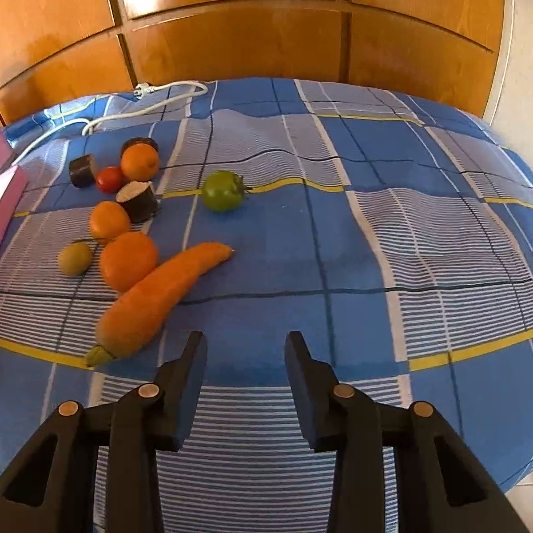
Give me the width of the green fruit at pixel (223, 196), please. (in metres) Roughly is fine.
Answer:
0.03 metres
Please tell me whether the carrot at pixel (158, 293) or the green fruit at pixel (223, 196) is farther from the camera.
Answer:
The green fruit
